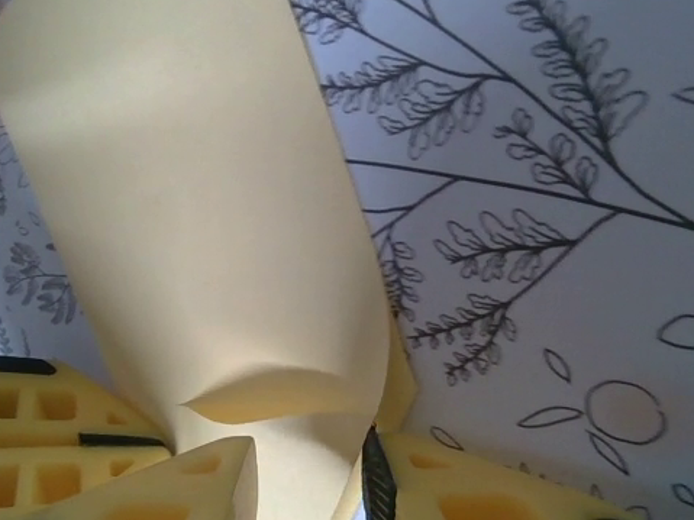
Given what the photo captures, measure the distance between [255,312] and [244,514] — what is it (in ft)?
0.138

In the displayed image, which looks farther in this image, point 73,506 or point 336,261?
point 336,261

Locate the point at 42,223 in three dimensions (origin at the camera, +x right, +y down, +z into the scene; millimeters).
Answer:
(-87, -10, 154)

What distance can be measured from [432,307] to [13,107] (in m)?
0.128

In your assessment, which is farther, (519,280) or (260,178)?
(260,178)

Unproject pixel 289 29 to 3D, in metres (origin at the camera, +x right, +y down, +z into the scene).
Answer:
(-0.009, -0.036, 0.087)

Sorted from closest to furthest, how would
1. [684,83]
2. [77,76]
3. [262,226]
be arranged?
[684,83], [262,226], [77,76]

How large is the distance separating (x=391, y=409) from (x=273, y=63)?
6.1cm

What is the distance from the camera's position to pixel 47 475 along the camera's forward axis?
122 mm

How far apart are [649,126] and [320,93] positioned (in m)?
0.046

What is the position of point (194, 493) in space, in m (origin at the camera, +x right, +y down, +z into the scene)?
(-0.019, 0.029, 0.070)

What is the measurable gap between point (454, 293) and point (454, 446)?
26mm

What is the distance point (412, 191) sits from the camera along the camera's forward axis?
0.083m

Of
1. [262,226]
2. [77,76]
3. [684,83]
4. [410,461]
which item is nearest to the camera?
[684,83]

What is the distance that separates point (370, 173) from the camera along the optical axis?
0.086 metres

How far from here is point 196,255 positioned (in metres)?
0.116

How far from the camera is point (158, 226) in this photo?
0.397 ft

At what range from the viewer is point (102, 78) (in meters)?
0.118

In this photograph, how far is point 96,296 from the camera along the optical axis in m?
0.146

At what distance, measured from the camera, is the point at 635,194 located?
0.067 metres

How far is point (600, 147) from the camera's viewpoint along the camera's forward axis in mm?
67

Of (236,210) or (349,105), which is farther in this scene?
(236,210)

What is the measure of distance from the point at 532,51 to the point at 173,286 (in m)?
0.088
